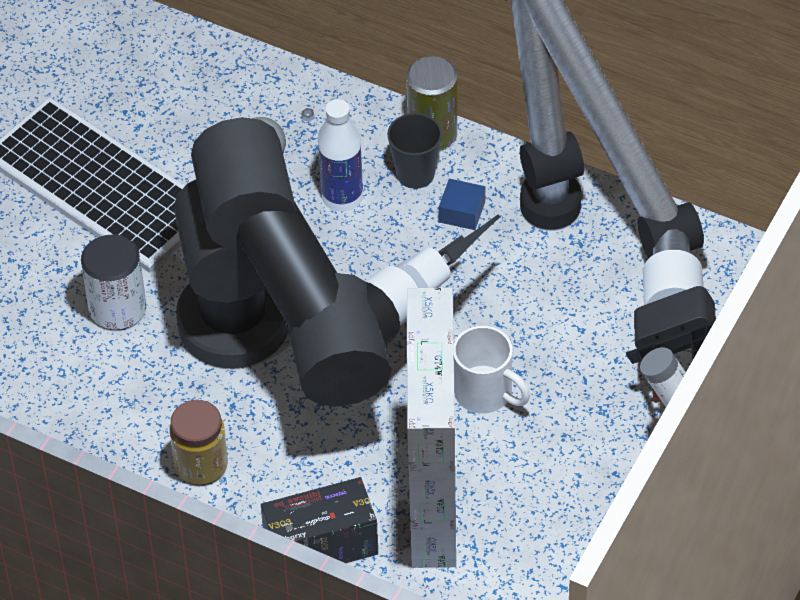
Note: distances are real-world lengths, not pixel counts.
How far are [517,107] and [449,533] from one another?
1.482 m

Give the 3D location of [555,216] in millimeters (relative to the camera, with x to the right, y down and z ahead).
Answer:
(201, -108, 4126)

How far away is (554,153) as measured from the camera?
4.067m

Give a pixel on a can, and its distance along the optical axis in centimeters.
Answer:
[434,94], 414.0 centimeters

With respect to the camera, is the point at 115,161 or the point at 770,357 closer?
the point at 770,357

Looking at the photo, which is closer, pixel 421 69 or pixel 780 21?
pixel 421 69

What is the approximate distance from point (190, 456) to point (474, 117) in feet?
4.585

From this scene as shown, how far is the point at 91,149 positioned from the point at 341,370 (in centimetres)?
62.4

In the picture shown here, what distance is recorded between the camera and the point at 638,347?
391.5 cm

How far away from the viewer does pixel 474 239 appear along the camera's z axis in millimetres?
3936

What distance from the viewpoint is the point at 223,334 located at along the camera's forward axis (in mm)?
4017

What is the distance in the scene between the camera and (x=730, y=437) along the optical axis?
3685mm

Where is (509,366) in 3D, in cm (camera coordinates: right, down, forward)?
(13.5, 8.2, 393.4)

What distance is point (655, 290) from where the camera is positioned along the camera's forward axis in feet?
12.888

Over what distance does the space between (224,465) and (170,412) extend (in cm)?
11.9

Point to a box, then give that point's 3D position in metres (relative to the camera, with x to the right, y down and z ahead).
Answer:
(327, 520), at (-0.086, 0.262, 3.795)

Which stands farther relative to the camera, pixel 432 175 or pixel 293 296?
pixel 432 175

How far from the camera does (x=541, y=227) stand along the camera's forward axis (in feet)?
13.606

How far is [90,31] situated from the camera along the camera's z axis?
437.7 cm
